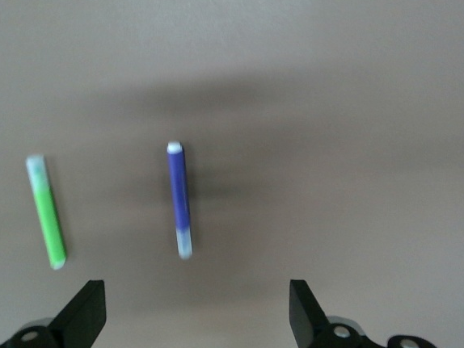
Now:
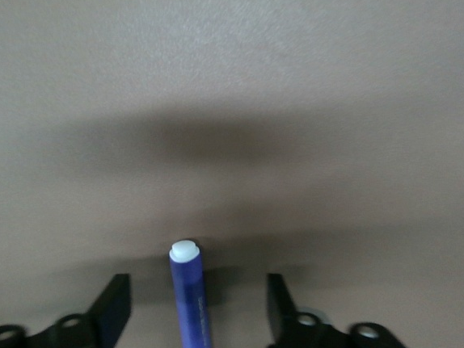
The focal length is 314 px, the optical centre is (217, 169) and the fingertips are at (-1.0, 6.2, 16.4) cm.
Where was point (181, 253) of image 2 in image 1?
[173, 149]
